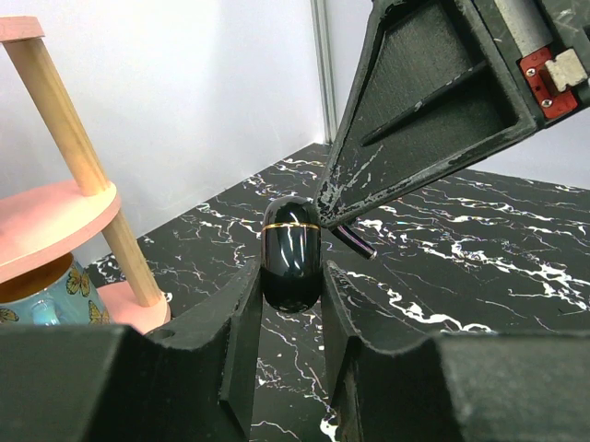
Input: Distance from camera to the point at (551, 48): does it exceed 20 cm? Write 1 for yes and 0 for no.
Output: 0
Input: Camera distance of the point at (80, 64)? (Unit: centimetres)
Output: ~54.2 cm
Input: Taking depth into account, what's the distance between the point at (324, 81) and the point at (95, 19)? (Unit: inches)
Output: ~21.1 in
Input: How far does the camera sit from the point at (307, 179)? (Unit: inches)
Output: ~31.0 in
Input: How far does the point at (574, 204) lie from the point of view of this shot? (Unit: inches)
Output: ~22.1 in
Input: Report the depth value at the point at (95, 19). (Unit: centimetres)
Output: ~53.9 cm
